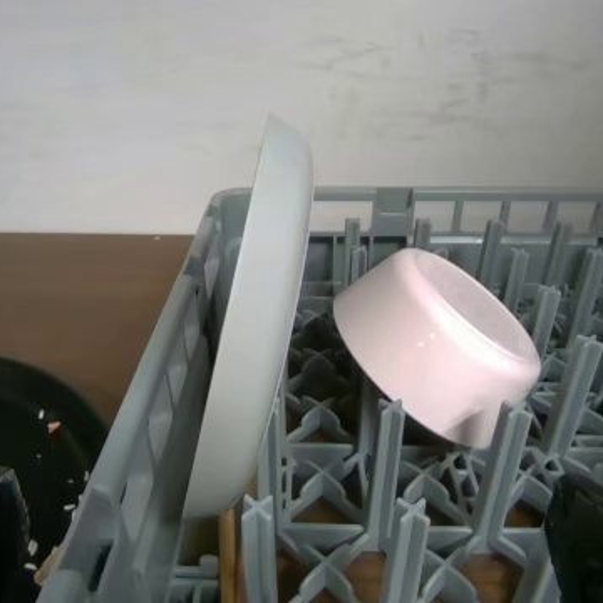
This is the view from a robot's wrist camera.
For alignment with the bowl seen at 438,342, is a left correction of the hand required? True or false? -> false
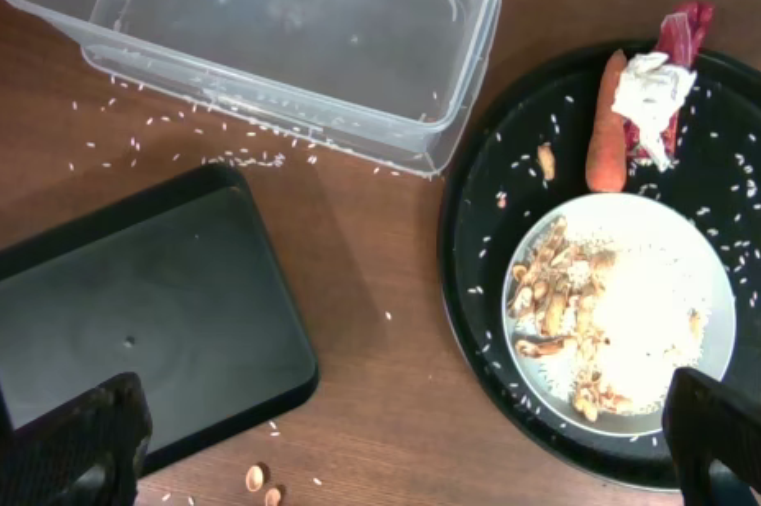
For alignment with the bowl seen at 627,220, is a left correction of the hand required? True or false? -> false
